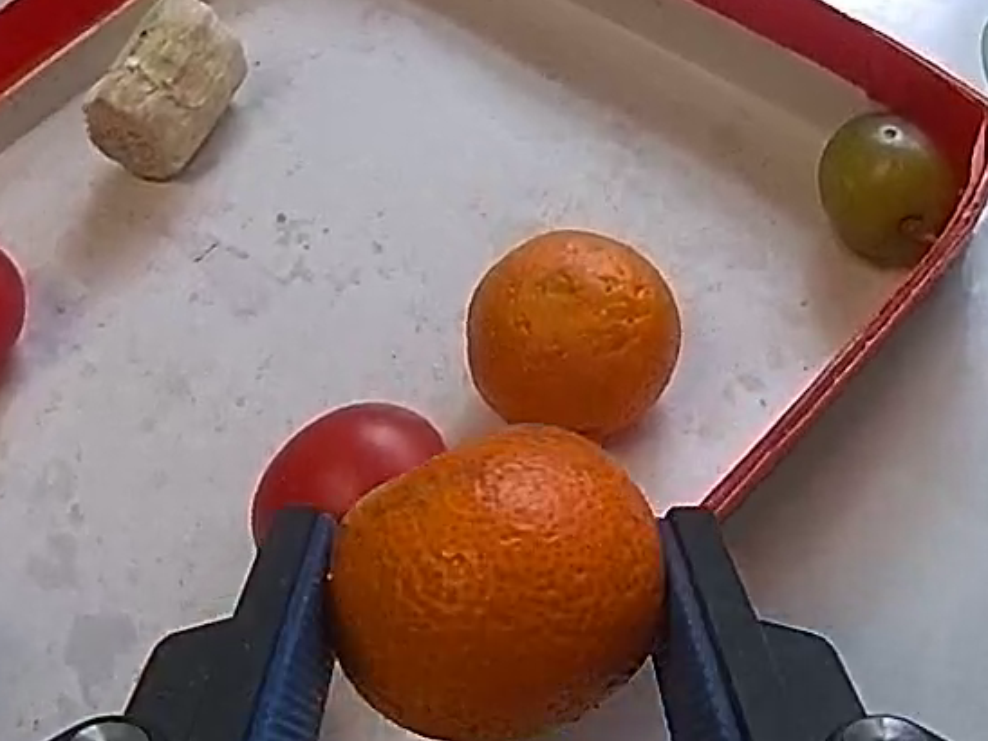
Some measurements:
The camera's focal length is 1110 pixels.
Input: Looking at the picture, what's the actual width of the orange near (492,584)?
Output: about 3.5 cm
Input: Please estimate how far the orange near (492,584) lies from the tray near (481,55).
Output: about 17.1 cm
